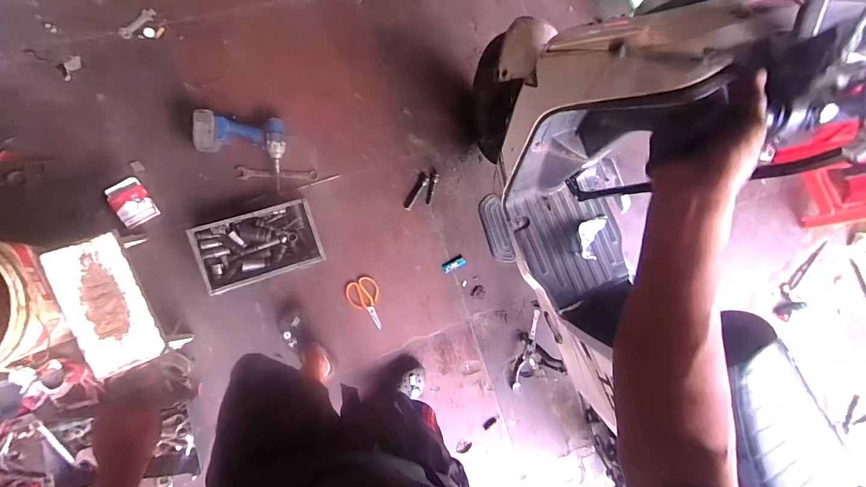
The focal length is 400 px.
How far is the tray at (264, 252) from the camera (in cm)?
126.1
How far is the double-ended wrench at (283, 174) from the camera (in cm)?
129.9
